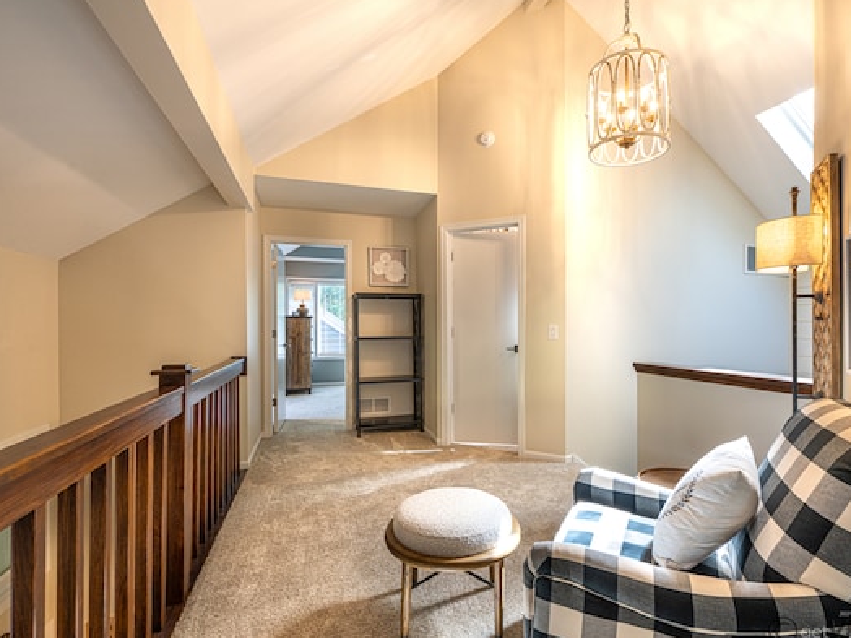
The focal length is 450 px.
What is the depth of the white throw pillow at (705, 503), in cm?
119.8
